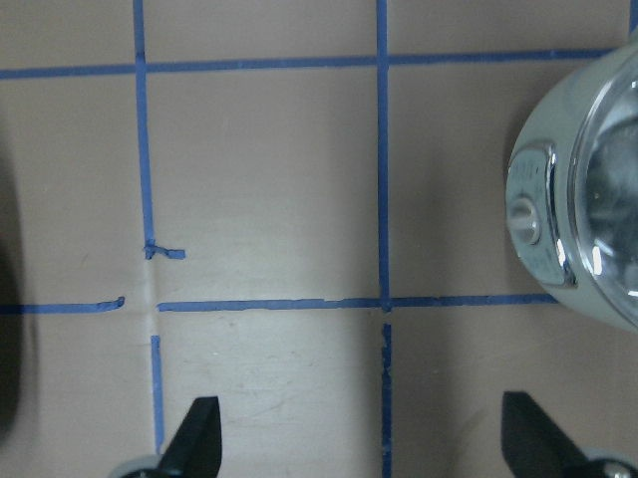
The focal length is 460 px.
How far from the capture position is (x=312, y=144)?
0.459 metres

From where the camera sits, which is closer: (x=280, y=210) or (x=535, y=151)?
(x=535, y=151)

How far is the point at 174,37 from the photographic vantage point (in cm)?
45.2

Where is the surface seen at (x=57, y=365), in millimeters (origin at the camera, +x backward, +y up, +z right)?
(-483, -135, -280)

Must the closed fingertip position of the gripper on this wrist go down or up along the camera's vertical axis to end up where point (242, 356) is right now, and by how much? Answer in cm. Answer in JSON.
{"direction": "down", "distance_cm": 6.4}

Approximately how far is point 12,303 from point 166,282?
165 mm

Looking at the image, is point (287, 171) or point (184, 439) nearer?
point (184, 439)

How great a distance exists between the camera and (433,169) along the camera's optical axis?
459 mm

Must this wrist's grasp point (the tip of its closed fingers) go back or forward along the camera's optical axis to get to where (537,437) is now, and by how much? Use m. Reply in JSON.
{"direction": "back", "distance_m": 0.040}

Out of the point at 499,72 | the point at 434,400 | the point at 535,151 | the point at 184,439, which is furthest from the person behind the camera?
the point at 434,400

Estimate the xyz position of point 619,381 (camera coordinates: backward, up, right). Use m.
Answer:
(-0.474, -0.149, 0.306)

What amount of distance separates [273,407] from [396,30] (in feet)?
1.315

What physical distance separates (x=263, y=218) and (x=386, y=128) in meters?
0.151

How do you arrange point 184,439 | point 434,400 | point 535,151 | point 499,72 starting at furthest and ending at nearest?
point 434,400 → point 499,72 → point 535,151 → point 184,439

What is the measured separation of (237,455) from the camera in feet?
1.600

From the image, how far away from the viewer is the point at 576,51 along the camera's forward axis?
0.447 m

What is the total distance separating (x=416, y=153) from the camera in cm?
45.8

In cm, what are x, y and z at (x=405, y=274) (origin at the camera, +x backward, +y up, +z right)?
(-46.9, -3.7, 8.3)

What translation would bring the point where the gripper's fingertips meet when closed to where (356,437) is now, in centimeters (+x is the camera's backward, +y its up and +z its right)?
(-32.3, -15.1, 2.3)

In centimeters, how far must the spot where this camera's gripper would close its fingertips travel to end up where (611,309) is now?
26.9

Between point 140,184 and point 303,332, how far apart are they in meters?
0.224

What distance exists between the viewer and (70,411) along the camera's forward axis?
0.487m

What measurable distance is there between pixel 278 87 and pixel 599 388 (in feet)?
1.477

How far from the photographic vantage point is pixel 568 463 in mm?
109

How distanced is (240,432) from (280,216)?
0.232 metres

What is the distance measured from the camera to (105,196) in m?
0.467

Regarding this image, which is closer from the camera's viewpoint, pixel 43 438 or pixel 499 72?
pixel 499 72
